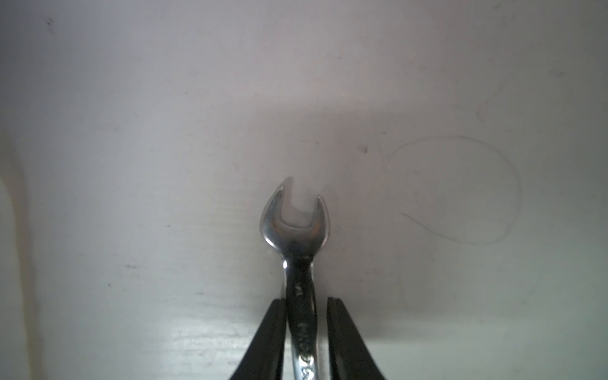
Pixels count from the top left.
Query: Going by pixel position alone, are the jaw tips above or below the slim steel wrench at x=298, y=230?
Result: below
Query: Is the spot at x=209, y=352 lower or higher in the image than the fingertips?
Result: lower
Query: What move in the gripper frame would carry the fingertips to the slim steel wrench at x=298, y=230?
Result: left 3 millimeters, up 33 millimeters, forward 11 millimeters
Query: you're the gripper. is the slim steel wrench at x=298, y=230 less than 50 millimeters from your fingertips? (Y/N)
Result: Y
